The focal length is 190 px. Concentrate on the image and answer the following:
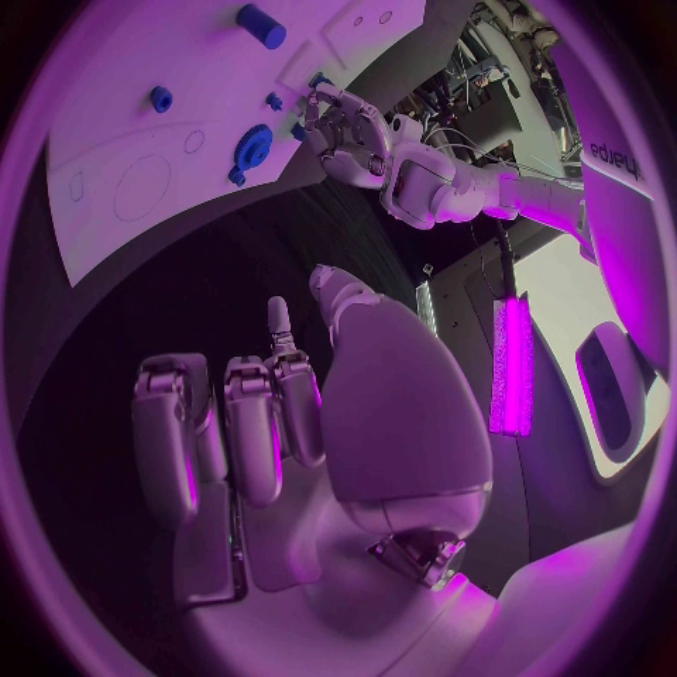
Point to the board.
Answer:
(100, 141)

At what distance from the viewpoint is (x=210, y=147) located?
14.9cm

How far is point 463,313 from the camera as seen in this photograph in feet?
5.901

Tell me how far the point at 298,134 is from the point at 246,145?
0.111 m

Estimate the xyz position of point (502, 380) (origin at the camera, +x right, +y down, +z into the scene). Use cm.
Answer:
(51.9, 10.3, 44.1)

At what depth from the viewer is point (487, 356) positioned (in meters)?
1.395

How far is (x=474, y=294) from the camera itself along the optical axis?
1.784 metres

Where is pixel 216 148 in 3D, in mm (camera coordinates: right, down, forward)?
(-140, -182, 158)

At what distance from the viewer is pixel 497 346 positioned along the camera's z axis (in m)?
0.477

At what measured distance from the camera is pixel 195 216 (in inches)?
9.69

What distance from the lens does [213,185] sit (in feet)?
0.682

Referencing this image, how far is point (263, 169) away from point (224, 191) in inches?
3.49

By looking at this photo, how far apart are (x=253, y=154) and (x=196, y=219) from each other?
0.474 ft

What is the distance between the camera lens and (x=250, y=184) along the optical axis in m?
0.292
